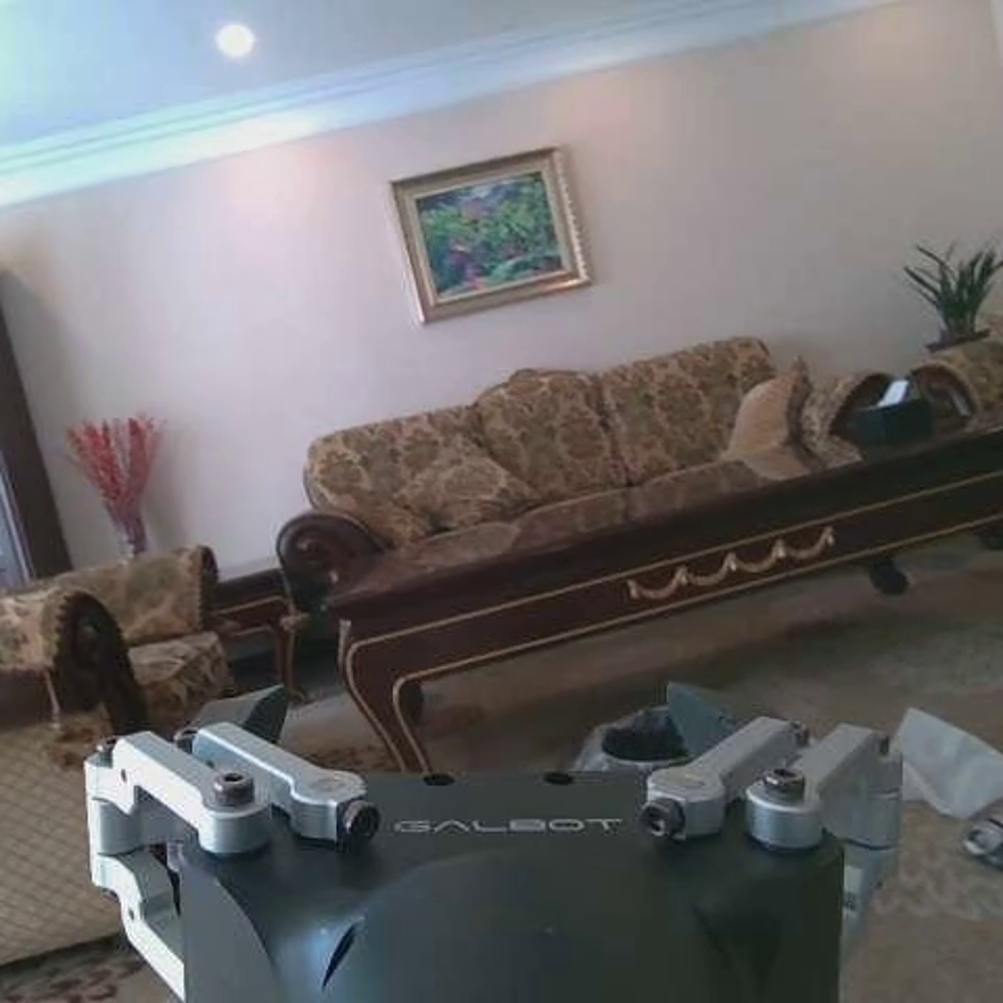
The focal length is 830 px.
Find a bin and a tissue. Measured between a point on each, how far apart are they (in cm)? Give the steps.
Bin: at (642, 740), depth ≈ 130.2 cm
Tissue: at (945, 757), depth ≈ 130.3 cm
Difference across the image ≈ 48.5 cm
Depth difference = 130.3 − 130.2 = 0.1 cm
Total distance = √(difference across the image² + depth difference²) = √(48.5² + 0.1²) = 48.5 cm
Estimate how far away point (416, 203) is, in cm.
371.5
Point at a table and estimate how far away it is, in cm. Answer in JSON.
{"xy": [707, 552], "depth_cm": 172.5}
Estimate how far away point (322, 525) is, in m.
2.85
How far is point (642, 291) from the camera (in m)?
3.81
